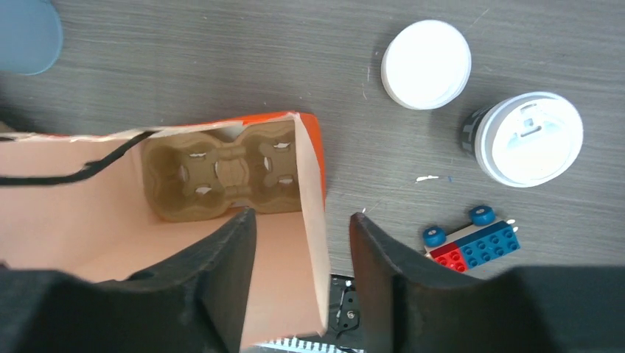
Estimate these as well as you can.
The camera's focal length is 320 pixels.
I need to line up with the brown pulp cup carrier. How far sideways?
left: 12.2 cm
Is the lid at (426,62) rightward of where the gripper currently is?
yes
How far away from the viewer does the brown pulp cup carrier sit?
about 39.6 cm
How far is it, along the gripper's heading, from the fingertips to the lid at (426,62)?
about 24.1 cm
